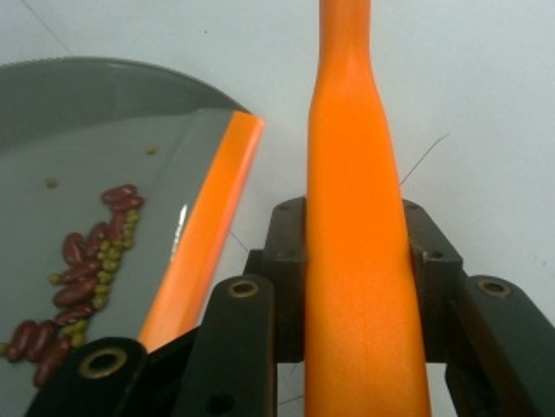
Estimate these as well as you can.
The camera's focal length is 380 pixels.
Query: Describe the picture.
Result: A black gripper holds an orange handle over a white surface, beside a round grey dish with red and green beans and an orange-edged strip in it.
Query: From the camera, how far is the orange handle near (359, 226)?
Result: From the viewpoint of this photo, the orange handle near (359, 226) is 0.084 m away.
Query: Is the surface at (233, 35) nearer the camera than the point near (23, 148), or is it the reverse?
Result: Out of the surface at (233, 35) and the point near (23, 148), closest to the camera is the point near (23, 148).
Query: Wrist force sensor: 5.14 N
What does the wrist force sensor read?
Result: The wrist force sensor reads 5.14 N.
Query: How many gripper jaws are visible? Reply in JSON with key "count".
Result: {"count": 2}
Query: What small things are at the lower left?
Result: Red and green beans
